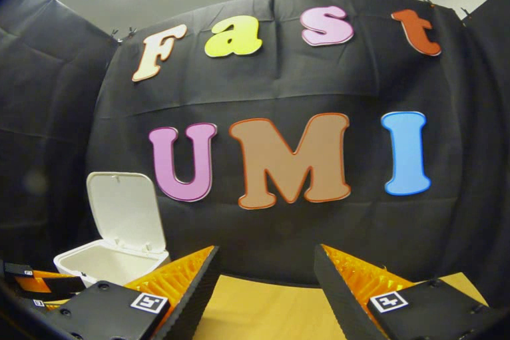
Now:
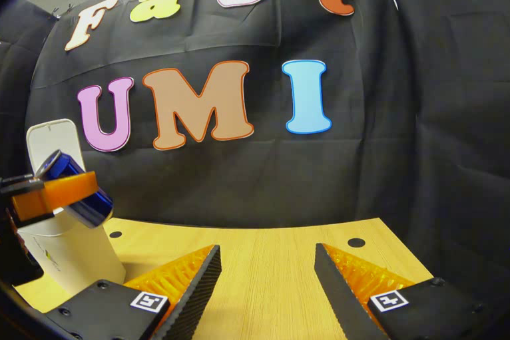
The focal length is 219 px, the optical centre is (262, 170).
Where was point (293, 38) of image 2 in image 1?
[391, 86]
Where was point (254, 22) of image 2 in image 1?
[348, 66]
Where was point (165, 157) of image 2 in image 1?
[250, 214]
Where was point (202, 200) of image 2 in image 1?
[290, 263]
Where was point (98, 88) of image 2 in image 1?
[173, 130]
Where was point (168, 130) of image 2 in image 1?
[257, 189]
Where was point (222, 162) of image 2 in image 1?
[312, 222]
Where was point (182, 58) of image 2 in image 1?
[273, 106]
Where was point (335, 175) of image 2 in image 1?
[430, 238]
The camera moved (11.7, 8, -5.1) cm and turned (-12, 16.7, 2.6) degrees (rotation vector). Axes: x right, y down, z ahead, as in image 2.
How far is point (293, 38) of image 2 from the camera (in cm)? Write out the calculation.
Same point in image 1: (391, 86)
Lens distortion: too large to triangulate
Depth ≈ 63.5 cm
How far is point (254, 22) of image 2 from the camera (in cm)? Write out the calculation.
Same point in image 1: (348, 66)
Lens distortion: too large to triangulate
Depth ≈ 61.9 cm
